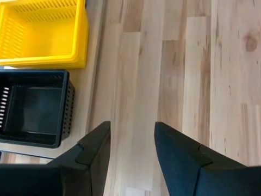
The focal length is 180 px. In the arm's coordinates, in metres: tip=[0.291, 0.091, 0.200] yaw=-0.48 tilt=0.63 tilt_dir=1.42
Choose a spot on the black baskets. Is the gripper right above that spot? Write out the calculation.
Black baskets: at (21, 108)
Spot straight below the gripper: (154, 138)
Gap right in the image ≈ -0.241 m
Gap up in the image ≈ 0.056 m
Image right, in the arm's axes = (cos(yaw), sin(yaw)) = (cos(-0.48), sin(-0.48)) = (0.887, -0.462)
Image up, in the arm's axes = (-sin(yaw), cos(yaw)) = (0.462, 0.887)
Move = gap right × image right + gap up × image up = -0.241 × (0.887, -0.462) + 0.056 × (0.462, 0.887) = (-0.188, 0.161) m
Goal = tip + move = (0.291, 0.091) + (-0.188, 0.161) = (0.103, 0.252) m
Length of the move = √((-0.188)² + 0.161²) = 0.248 m
Lined up (within 0.02 m)? 0.248 ≥ 0.02, so no
